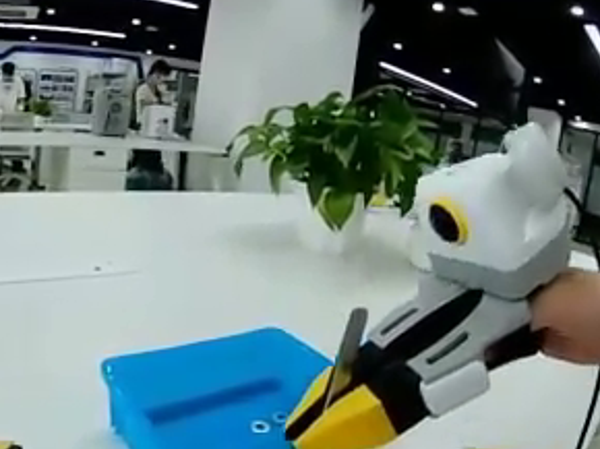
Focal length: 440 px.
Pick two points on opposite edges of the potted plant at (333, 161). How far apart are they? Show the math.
Real size ~ 31.0 cm
Edge pixels: (270, 180), (425, 134)
Apparent size = sqrt((425 - 270)**2 + (180 - 134)**2) = 162 px
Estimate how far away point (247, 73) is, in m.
2.93
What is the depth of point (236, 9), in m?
3.07
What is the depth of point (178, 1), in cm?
432.7
